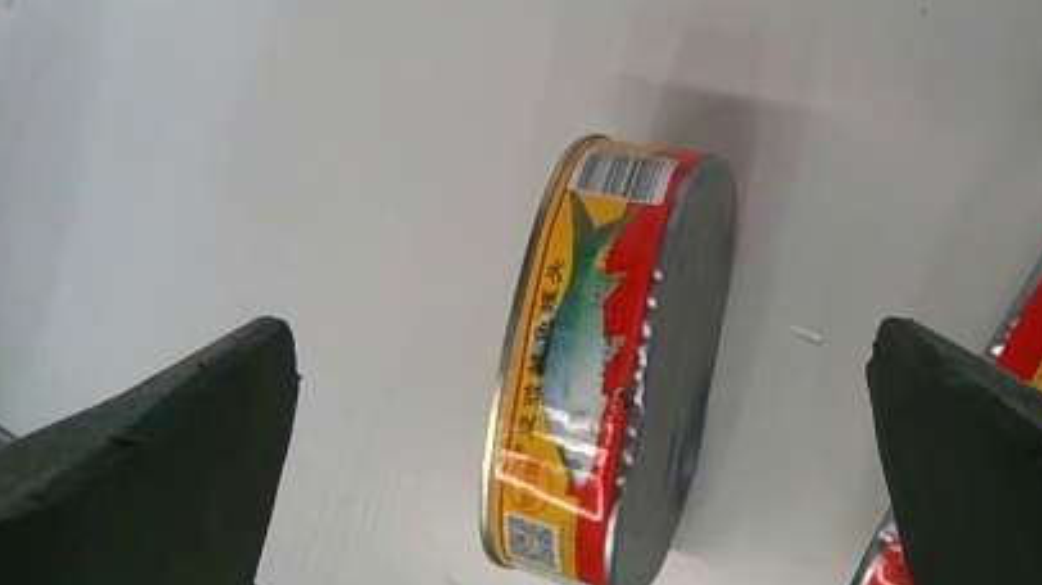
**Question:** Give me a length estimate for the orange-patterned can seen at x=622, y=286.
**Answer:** 13.4cm

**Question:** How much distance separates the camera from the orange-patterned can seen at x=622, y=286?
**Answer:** 29.2cm

